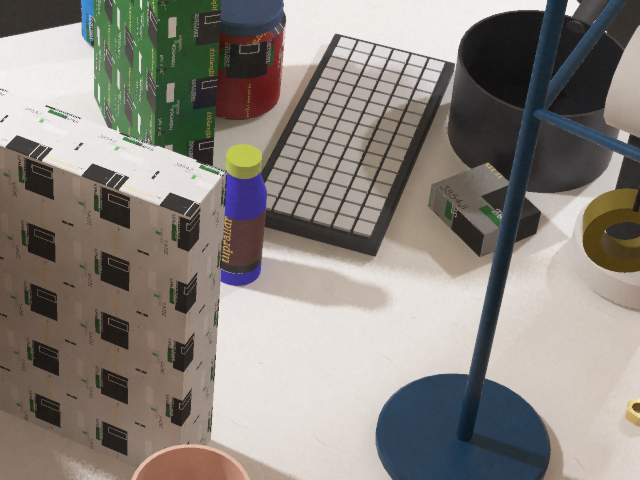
**Question:** Estimate the camera's range to the pot at pixel column 507, row 77.
(A) 5.7 feet
(B) 8.7 feet
**Answer:** (A)

**Question:** the camera and the jar at pixel column 250, row 57 more than 2.9 feet apart?
(A) Yes
(B) No
**Answer:** (A)

**Question:** From the camera, how far is the surface at column 477, row 184?
(A) 3.0 feet
(B) 5.2 feet
**Answer:** (B)

**Question:** Is the surface at column 191, row 479 located more distant from the camera compared to the bottle at pixel column 243, row 216?
(A) Yes
(B) No
**Answer:** (B)

**Question:** Range to the keyboard at pixel column 353, row 143?
(A) 8.1 feet
(B) 12.4 feet
(C) 3.5 feet
(D) 5.3 feet
**Answer:** (D)

**Question:** 1.9 feet: is the surface at column 115, row 411 farther than that from the camera?
(A) No
(B) Yes
**Answer:** (B)

**Question:** Find the distance between the surface at column 317, row 121 and the camera.
(A) 3.3 feet
(B) 5.4 feet
**Answer:** (B)

